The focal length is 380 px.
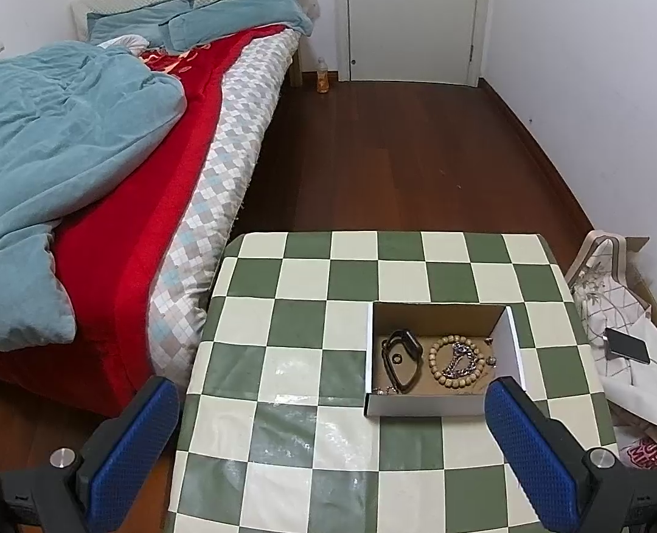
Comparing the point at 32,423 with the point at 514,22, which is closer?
the point at 32,423

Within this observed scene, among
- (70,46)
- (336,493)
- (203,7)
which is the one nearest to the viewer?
(336,493)

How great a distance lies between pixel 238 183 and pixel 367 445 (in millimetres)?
599

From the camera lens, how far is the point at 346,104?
6.528ft

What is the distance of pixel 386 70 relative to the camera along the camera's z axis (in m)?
2.171

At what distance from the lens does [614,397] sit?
61.8 cm

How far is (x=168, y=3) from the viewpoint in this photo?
1.666 meters

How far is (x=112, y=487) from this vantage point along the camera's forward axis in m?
0.066

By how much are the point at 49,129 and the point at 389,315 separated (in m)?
0.849

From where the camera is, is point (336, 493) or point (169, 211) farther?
point (169, 211)

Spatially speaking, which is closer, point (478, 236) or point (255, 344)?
point (255, 344)

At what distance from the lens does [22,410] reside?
821 millimetres

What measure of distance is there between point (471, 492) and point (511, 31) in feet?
7.075

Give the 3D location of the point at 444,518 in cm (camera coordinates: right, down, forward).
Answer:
(12.9, 28.0, 33.1)

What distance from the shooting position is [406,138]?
171.1 centimetres

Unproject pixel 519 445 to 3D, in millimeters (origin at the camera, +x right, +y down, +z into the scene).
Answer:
(52, 49, 84)

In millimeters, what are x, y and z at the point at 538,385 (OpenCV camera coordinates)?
(284, 160, 429)

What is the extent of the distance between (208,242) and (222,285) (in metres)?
0.120

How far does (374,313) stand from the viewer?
18.20 inches

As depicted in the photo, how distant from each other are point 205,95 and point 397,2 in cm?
157.3

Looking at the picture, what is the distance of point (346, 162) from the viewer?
1580 mm

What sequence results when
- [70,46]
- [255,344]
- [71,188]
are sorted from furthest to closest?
[70,46] > [71,188] > [255,344]

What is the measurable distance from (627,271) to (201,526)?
1.167 meters
